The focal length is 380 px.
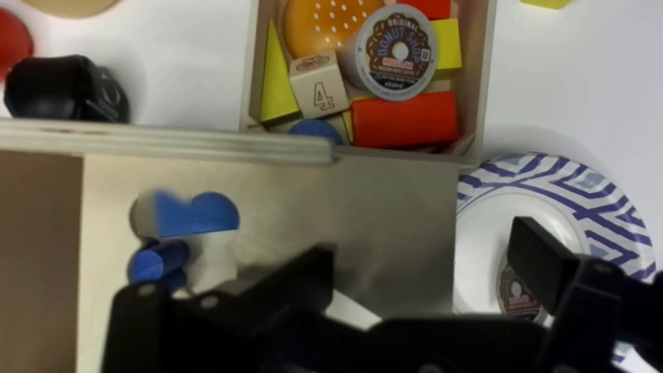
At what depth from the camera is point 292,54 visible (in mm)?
234

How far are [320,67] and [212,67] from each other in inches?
3.66

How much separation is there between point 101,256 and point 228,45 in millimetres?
172

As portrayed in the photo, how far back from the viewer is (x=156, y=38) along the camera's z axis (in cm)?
25.8

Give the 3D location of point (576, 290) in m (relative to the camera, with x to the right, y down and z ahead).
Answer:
(0.061, 0.026, 0.097)

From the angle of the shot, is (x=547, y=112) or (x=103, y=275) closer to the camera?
(x=103, y=275)

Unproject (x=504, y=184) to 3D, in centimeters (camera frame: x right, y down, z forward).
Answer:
(10.9, -0.2, 24.3)

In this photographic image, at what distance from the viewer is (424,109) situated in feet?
0.69

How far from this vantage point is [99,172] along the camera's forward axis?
13.5 centimetres

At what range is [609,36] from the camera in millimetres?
260

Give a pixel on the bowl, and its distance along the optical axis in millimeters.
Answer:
[606,201], 231 millimeters

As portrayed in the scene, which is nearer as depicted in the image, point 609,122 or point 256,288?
point 256,288

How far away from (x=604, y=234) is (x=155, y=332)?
0.26 m

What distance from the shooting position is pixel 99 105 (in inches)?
8.93

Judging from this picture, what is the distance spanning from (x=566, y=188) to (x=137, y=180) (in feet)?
0.78

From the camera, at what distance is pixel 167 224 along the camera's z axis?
0.14 meters

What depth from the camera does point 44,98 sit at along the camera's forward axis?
214 mm

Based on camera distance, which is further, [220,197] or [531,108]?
[531,108]
